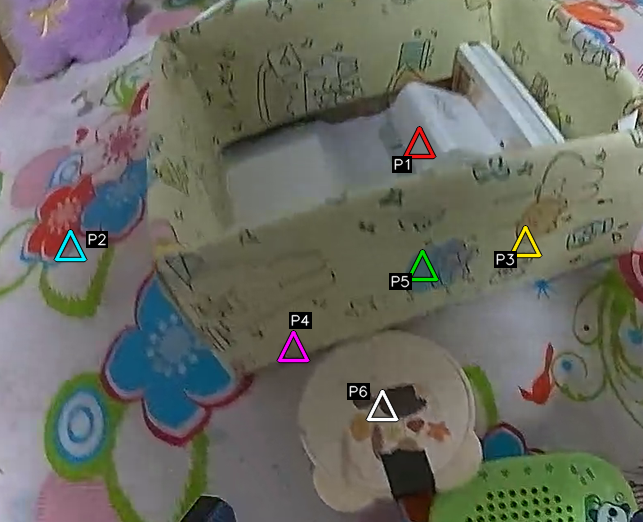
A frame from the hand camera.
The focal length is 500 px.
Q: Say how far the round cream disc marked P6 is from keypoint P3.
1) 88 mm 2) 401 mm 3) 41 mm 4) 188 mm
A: 1
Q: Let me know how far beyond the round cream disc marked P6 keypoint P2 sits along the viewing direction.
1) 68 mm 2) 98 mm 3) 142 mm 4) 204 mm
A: 2
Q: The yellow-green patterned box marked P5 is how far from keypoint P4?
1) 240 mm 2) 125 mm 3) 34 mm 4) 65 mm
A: 4
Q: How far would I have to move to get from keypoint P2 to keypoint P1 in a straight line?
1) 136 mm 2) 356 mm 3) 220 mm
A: 3
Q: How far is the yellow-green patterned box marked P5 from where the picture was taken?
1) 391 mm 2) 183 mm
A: 2
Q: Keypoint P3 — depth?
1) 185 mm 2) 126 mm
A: 1
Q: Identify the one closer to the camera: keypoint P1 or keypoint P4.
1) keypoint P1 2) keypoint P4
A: 2
